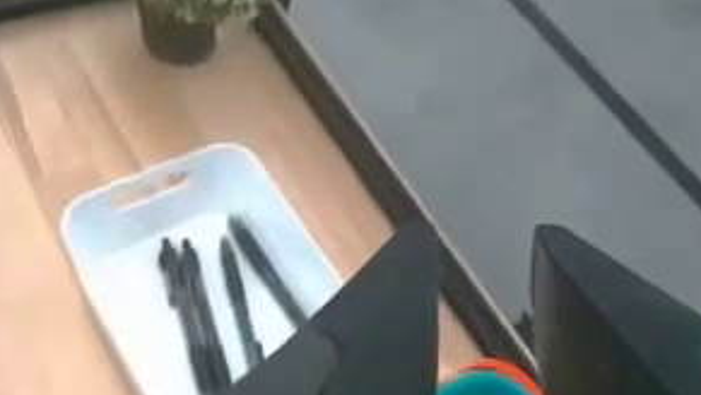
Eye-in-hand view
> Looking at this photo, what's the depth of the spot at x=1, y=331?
55.4cm
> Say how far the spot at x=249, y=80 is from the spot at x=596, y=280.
65.6cm
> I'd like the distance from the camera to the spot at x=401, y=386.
6.5cm
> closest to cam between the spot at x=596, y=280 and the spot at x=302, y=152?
the spot at x=596, y=280
